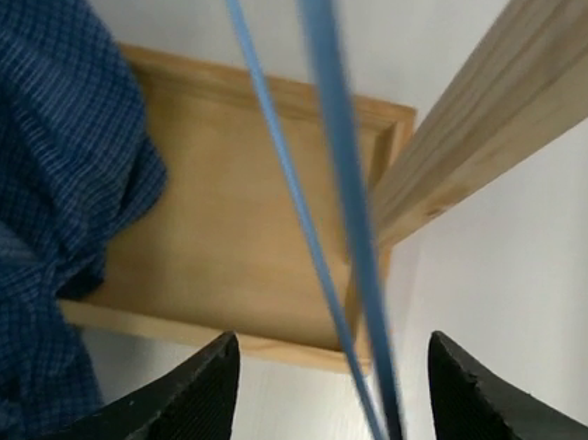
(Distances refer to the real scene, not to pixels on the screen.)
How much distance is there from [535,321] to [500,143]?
0.401 m

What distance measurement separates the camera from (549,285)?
511 mm

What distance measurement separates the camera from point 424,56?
55.5cm

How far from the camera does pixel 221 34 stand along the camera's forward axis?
0.552m

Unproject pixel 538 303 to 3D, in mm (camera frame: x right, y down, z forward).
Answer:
(236, 80, 507)

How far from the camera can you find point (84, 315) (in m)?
0.441

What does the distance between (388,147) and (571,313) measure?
242mm

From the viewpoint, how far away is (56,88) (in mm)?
434

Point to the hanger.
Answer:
[348,206]

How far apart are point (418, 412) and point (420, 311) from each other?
93 mm

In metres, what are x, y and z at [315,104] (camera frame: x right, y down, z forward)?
(0.019, -0.101, 0.492)

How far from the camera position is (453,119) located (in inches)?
8.12

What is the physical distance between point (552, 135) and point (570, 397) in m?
0.437

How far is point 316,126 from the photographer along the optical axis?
0.527 metres

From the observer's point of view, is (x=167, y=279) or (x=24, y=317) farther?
(x=167, y=279)

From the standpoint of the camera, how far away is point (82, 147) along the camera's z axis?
433 millimetres

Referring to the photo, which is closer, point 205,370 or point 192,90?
point 205,370
